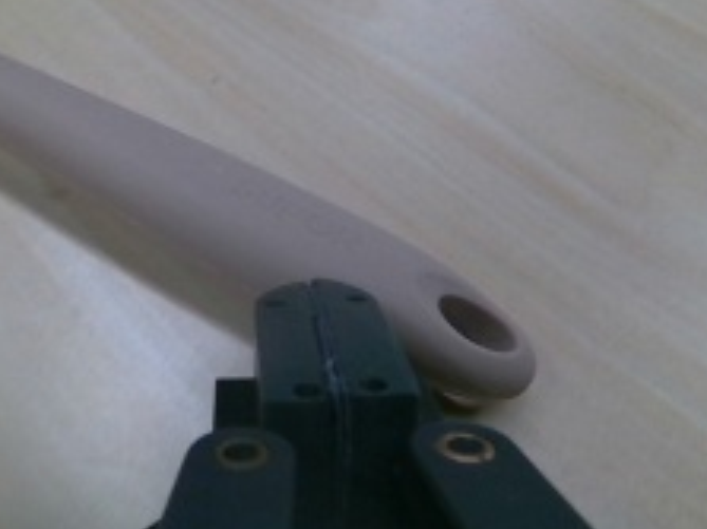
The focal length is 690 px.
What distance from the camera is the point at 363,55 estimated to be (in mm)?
157

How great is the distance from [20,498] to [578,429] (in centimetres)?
8.6

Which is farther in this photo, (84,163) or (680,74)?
(680,74)

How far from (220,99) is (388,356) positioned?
8.5cm

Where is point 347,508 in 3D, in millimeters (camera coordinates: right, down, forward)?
(-1, 27, 75)

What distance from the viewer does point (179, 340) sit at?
0.367 ft

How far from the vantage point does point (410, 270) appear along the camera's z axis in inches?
3.78

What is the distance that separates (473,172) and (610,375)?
0.151 feet

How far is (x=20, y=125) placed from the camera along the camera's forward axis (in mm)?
103

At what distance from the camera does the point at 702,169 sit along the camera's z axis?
14.8 cm

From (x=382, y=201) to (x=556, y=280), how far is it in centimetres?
3.4

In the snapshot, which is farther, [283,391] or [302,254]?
[302,254]

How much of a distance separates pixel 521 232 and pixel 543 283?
0.037 ft

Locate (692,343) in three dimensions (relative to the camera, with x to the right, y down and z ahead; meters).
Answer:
(0.056, 0.014, 0.124)

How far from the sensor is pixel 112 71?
0.477ft

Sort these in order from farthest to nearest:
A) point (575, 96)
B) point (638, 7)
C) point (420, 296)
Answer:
point (638, 7) → point (575, 96) → point (420, 296)

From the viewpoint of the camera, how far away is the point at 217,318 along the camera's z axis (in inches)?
4.37

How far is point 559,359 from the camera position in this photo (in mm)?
119

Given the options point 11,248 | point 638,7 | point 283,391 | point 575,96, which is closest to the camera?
point 283,391

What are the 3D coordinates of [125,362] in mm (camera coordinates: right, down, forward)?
(-37, 16, 108)

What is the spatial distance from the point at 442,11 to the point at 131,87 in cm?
7.5

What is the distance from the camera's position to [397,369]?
77 millimetres

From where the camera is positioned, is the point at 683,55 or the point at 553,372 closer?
the point at 553,372
